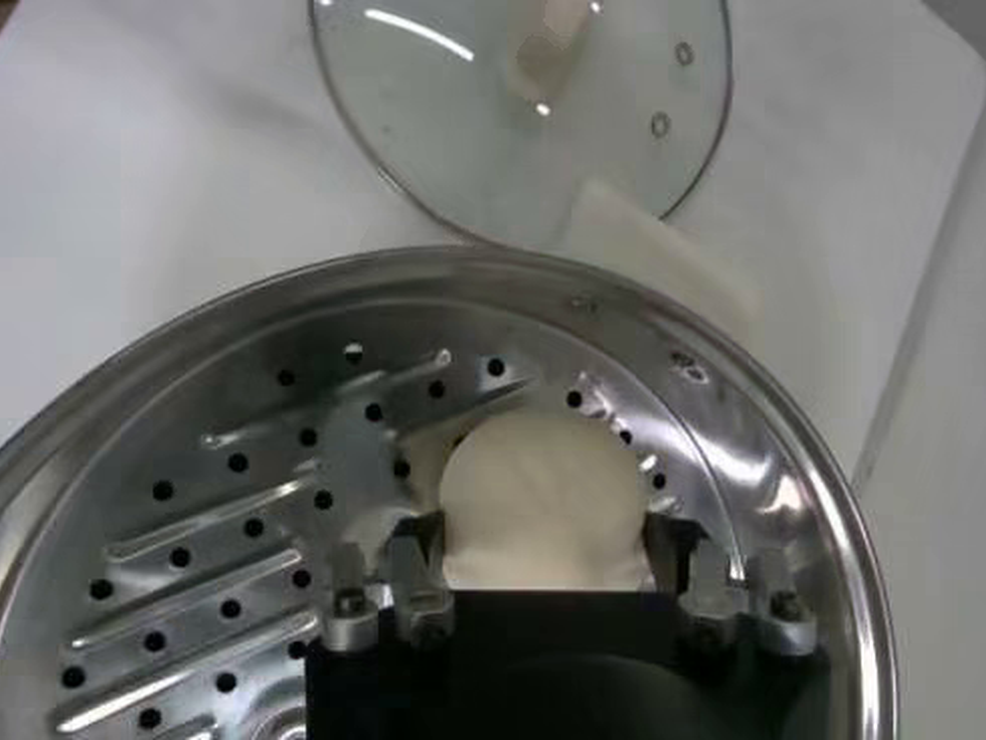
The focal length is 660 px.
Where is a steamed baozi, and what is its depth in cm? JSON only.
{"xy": [538, 503], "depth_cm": 22.8}
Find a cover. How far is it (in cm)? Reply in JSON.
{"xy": [518, 91], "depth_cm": 41.1}
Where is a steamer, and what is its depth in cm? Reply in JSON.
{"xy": [186, 503], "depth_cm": 21.8}
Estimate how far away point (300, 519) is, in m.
0.229
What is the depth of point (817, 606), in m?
0.235
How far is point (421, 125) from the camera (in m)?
0.393
